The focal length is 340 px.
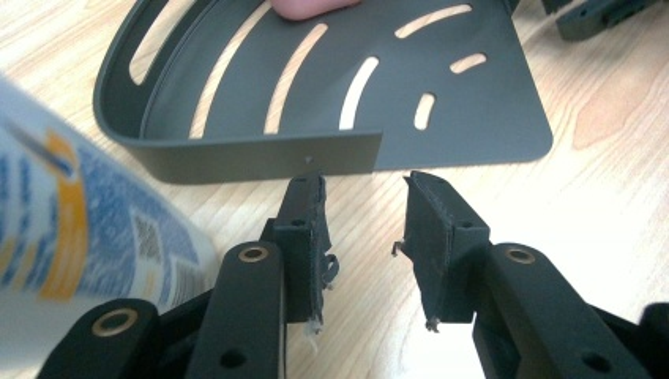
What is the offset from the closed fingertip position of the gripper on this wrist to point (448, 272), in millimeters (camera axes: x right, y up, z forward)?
(17, -11, -35)

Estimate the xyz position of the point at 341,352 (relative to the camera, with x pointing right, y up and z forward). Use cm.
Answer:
(0.3, -7.0, 14.8)

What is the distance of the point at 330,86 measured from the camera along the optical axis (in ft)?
0.646

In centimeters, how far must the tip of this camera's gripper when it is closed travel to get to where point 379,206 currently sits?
5.9

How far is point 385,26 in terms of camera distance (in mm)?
214

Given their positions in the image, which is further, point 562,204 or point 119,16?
point 119,16

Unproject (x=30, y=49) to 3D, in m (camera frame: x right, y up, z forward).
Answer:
(-0.184, 0.085, 0.206)

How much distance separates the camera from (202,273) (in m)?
0.118

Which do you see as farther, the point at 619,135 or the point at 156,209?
the point at 619,135

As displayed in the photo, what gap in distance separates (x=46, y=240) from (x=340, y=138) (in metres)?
0.103

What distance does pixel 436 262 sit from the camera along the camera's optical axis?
3.25 inches

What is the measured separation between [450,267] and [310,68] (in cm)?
15.8

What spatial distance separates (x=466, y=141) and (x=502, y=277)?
0.432 ft

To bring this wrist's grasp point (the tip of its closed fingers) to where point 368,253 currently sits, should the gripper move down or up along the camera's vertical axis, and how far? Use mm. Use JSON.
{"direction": "down", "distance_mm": 23}

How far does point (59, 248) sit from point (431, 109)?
0.175 meters

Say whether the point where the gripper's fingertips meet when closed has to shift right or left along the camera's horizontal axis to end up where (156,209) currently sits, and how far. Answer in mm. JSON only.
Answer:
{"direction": "left", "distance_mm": 64}

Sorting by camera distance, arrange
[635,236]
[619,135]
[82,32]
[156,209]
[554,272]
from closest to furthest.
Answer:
1. [554,272]
2. [156,209]
3. [635,236]
4. [619,135]
5. [82,32]

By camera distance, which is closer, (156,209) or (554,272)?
(554,272)

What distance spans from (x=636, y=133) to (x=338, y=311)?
0.190 m

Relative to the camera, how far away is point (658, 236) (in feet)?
0.550

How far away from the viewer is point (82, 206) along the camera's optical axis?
0.224 ft

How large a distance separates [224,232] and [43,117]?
0.337 ft

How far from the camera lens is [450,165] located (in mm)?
179

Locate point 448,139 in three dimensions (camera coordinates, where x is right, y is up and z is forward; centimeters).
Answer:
(6.1, 2.7, 18.4)

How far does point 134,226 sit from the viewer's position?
8.6 cm

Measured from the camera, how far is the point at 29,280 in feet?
0.183

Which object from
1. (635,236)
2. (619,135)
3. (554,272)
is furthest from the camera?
(619,135)
